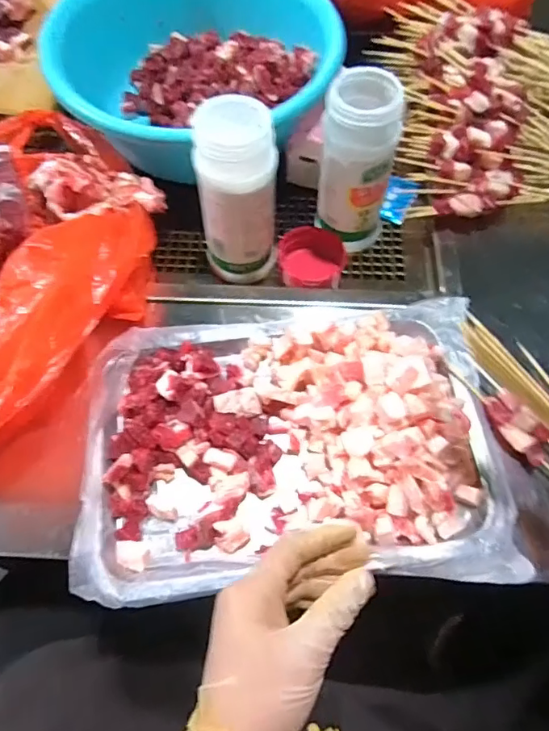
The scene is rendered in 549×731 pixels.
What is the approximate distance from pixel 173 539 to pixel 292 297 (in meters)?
0.24

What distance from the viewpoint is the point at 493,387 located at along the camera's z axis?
40.7cm

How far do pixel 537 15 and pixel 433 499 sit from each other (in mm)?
2577

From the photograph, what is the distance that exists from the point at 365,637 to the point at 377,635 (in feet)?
0.06

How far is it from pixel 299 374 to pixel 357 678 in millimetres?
521

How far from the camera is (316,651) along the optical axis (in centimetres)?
25.0

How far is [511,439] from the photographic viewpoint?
1.291ft

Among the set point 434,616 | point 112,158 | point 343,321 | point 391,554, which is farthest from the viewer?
point 434,616

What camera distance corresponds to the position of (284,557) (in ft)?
0.91

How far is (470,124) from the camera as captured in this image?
0.49 m

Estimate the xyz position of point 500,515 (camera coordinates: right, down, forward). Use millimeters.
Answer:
(165, 110, 367)

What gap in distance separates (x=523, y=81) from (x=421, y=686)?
0.75 m

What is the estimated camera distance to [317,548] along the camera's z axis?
0.950 feet

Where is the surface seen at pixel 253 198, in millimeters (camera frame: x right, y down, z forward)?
(-17, -136, 407)

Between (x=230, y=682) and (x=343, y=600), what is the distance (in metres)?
0.07

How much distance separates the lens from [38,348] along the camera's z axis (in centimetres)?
36.7

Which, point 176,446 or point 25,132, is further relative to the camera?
point 25,132

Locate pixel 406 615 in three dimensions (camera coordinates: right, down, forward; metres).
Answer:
(0.184, 0.348, 0.699)

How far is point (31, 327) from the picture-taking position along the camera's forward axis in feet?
1.18

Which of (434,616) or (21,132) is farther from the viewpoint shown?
(434,616)

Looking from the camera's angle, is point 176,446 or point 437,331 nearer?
point 176,446

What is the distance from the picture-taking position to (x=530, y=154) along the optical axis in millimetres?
515

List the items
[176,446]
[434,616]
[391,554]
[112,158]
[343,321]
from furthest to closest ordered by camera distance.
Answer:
[434,616] > [112,158] > [343,321] > [176,446] > [391,554]
